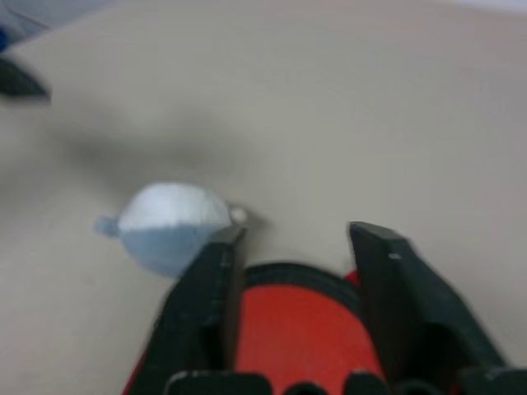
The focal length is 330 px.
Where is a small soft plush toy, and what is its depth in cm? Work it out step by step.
Position in the image: (169, 221)
Edges: (130, 254), (207, 190)
Size in the image = sqrt((207 - 130)**2 + (254 - 190)**2) = 100 px
True size ~ 6.6 cm
Distance = focal length * true size / size in the image = 330 * 6.6 / 100 = 21.8 cm
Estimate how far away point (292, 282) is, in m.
0.229
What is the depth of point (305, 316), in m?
0.214
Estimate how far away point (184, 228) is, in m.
0.207
